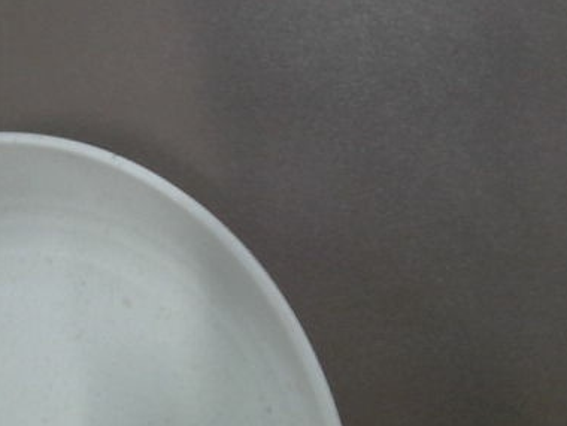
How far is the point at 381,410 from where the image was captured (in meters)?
0.17

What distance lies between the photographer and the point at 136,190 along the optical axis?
0.579 ft

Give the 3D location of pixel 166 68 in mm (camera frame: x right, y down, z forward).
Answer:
(-34, -42, 202)

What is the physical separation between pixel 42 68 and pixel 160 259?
0.250 ft

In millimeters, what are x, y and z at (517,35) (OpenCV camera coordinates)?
(61, -46, 181)

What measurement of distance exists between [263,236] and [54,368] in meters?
0.07

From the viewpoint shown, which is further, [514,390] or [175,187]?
[175,187]

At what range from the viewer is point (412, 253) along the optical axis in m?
0.17

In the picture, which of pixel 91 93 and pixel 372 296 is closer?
pixel 372 296

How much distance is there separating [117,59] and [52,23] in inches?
1.04

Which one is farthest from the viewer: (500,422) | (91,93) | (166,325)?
(91,93)

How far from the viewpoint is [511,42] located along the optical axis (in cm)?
18.1

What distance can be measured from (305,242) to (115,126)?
67 mm

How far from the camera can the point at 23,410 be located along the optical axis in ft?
0.62

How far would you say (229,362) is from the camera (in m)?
0.18

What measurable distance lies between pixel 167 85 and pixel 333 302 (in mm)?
80

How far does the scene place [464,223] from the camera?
0.17 metres

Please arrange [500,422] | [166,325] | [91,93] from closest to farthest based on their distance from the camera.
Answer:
[500,422], [166,325], [91,93]

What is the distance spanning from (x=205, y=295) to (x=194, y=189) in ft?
0.10

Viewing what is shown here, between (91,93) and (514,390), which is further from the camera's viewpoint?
(91,93)

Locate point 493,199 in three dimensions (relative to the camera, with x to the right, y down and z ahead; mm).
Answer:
(53, -3, 173)

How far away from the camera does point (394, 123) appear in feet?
0.60

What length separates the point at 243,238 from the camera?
186 millimetres
